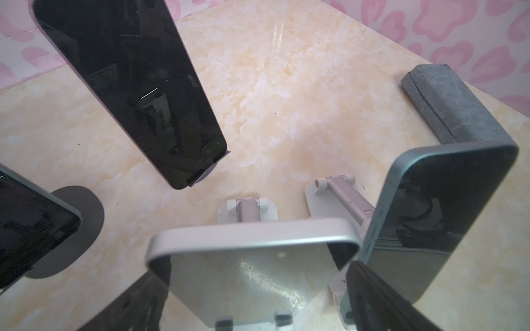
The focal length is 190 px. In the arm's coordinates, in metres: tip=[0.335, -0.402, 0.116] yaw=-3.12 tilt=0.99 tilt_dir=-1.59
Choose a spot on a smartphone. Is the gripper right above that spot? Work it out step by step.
Smartphone: pixel (252, 251)
Spot straight below the gripper: (256, 272)
Offset right in the image ≈ -0.004 m
Offset up in the image ≈ 0.004 m
Image right, in the arm's axes = (cos(yaw), sin(yaw)) = (cos(-3.12), sin(-3.12)) = (-1.000, -0.022)
Image up, in the arm's axes = (-sin(yaw), cos(yaw)) = (0.022, -1.000)
Move = offset right × image right + offset up × image up = -0.004 × (-1.000, -0.022) + 0.004 × (0.022, -1.000) = (0.004, -0.004) m
Target = tip + move = (0.335, -0.402) + (0.004, -0.004) = (0.339, -0.406) m
Length of the move = √(0.004² + (-0.004)²) = 0.006 m
Lined up (within 0.02 m)? 0.006 < 0.02, so yes
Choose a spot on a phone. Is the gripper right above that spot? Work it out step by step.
Phone: pixel (444, 214)
Spot straight below the gripper: (256, 272)
Offset right in the image ≈ 0.111 m
Offset up in the image ≈ 0.027 m
Image right, in the arm's axes = (cos(yaw), sin(yaw)) = (cos(-3.12), sin(-3.12)) = (-1.000, -0.022)
Image up, in the arm's axes = (-sin(yaw), cos(yaw)) = (0.022, -1.000)
Move = offset right × image right + offset up × image up = 0.111 × (-1.000, -0.022) + 0.027 × (0.022, -1.000) = (-0.110, -0.029) m
Target = tip + move = (0.335, -0.402) + (-0.110, -0.029) = (0.225, -0.431) m
Length of the move = √((-0.110)² + (-0.029)²) = 0.114 m
Lined up (within 0.02 m)? 0.114 ≥ 0.02, so no
